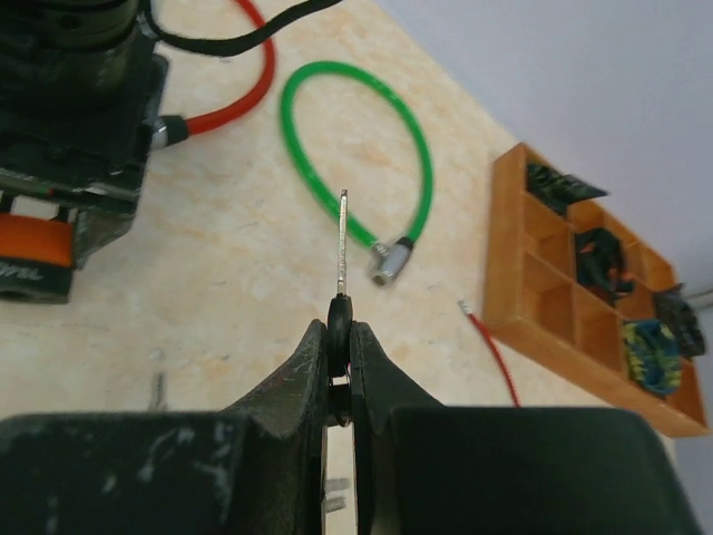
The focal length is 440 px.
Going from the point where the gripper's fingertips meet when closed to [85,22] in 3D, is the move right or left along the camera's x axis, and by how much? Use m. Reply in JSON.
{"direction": "left", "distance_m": 0.081}

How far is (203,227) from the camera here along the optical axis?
325mm

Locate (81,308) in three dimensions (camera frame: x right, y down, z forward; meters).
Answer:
(-0.167, 0.022, 0.262)

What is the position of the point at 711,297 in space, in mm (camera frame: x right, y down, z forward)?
(574, 42, 697)

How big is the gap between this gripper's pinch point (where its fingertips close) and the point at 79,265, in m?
0.170

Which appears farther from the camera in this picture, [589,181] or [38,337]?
[589,181]

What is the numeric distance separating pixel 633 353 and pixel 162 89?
0.538m

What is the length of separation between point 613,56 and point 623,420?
2.089ft

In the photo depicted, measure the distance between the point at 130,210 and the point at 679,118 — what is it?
25.42 inches

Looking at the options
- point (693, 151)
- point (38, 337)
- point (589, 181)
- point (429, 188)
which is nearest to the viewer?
point (38, 337)

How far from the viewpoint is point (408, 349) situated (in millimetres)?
387

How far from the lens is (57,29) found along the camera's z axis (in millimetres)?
133

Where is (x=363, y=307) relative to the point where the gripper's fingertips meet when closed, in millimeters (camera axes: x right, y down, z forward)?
(10, 11, 229)

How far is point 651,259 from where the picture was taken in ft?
2.148

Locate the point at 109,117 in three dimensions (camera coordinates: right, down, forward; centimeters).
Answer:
(-10.3, -6.4, 18.0)

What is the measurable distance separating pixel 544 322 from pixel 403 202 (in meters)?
0.212

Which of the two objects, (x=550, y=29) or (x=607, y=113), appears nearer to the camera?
(x=550, y=29)

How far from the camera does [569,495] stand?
0.030 metres

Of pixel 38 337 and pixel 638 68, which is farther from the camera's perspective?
pixel 638 68

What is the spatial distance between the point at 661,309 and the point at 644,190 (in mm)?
182

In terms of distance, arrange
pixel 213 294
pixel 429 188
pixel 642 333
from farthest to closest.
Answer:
pixel 642 333 → pixel 429 188 → pixel 213 294

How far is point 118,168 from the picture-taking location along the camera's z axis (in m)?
0.176

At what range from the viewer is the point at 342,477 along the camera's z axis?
11.5 centimetres

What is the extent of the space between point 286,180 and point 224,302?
0.429 feet

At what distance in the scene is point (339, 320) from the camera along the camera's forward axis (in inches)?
5.09

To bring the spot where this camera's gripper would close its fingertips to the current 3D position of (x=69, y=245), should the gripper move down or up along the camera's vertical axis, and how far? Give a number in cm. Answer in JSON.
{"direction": "up", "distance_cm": 3.4}

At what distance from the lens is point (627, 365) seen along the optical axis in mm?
497
